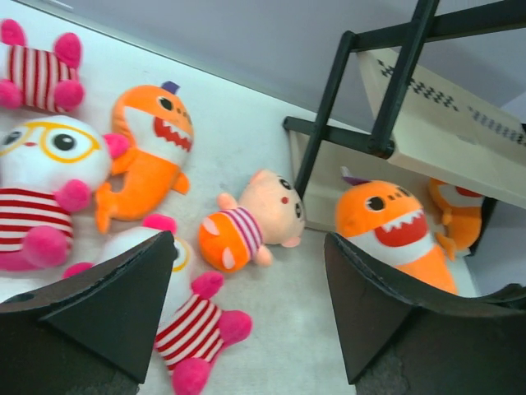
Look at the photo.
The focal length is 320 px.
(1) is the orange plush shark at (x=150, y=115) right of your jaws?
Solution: no
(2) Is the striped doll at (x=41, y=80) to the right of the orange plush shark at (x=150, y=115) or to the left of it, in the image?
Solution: left
